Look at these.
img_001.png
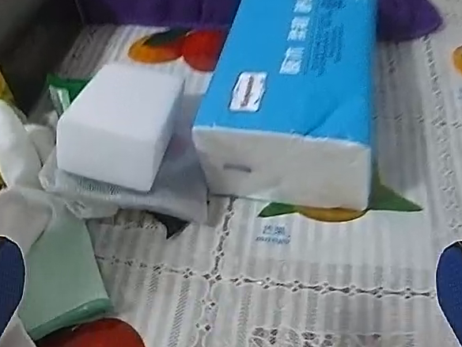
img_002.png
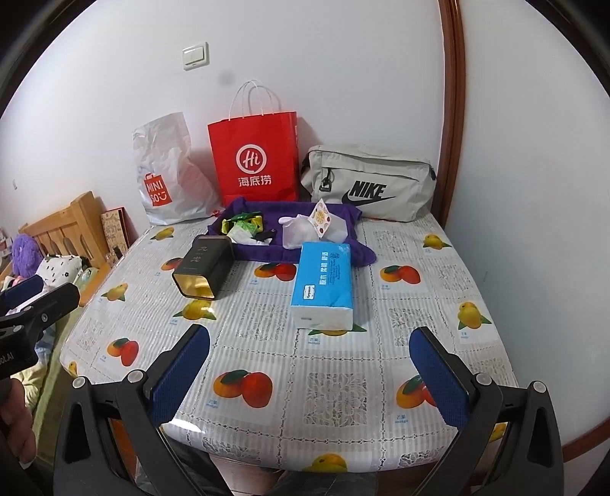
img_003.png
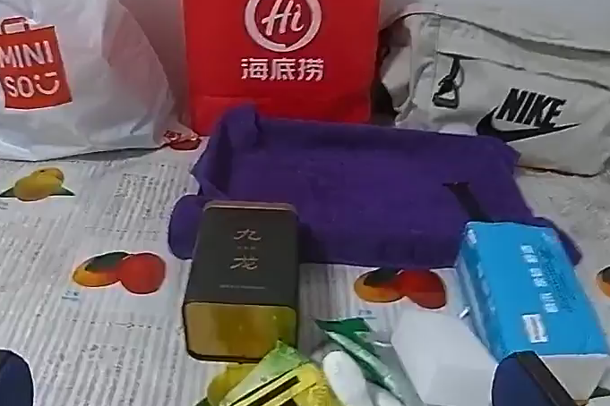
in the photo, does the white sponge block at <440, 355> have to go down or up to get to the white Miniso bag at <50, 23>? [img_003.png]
up
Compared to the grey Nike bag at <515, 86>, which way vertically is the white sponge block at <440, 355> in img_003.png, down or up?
down
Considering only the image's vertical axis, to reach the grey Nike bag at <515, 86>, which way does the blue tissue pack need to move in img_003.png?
up
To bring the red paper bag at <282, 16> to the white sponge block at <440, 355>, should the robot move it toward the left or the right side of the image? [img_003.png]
right
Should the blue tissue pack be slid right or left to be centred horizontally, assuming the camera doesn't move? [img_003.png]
left
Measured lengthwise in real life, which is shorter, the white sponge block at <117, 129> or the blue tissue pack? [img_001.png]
the white sponge block
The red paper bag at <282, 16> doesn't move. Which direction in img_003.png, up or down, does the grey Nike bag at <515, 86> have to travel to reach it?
up
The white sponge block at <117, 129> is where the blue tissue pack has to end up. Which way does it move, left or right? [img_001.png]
left
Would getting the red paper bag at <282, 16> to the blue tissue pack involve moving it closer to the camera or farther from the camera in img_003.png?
closer
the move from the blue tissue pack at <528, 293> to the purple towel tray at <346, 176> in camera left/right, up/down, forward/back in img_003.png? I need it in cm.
10.7 cm to the left, 9.5 cm up, 23.3 cm forward
